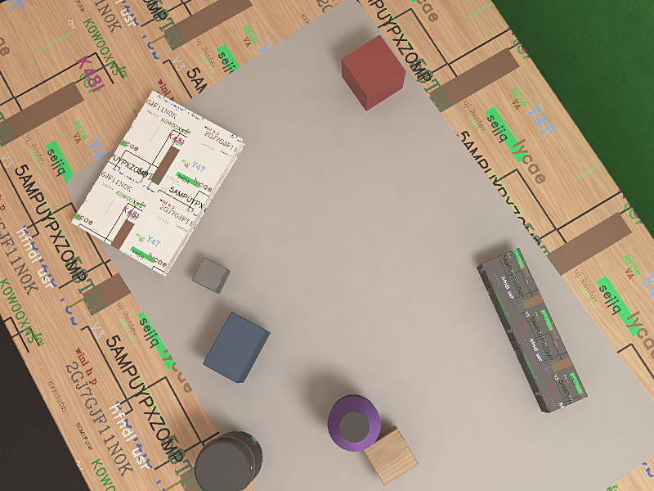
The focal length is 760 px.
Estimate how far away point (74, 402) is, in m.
0.904
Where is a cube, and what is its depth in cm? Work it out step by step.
Location: (211, 275)
Endpoints: (197, 268), (224, 282)
Size in pixels = √((224 − 197)² + (282 − 268)²) = 30 px
Real size ≈ 3.6 cm
Depth = focal length × real size / size in pixels = 760 × 3.6 / 30 = 91.2 cm
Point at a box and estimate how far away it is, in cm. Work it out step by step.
Location: (236, 348)
Endpoints: (222, 374), (250, 322)
Size in pixels = √((250 − 222)² + (374 − 322)²) = 59 px
Real size ≈ 6.5 cm
Depth = focal length × real size / size in pixels = 760 × 6.5 / 59 = 83.7 cm
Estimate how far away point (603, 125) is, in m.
1.166
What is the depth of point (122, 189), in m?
0.923
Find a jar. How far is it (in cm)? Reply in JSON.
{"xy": [229, 462], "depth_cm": 78.0}
